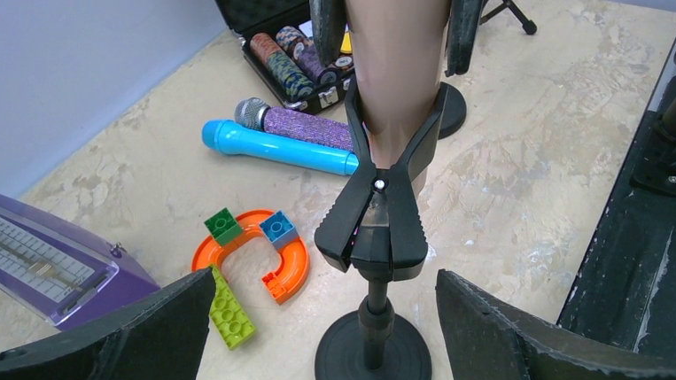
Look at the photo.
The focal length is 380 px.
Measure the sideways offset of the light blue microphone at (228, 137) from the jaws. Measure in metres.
0.150 metres to the left
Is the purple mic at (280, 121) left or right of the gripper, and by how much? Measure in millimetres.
79 millimetres to the left
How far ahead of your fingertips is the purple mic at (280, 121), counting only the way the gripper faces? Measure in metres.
0.361 metres
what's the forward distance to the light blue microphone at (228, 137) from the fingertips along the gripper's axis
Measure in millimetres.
343 millimetres
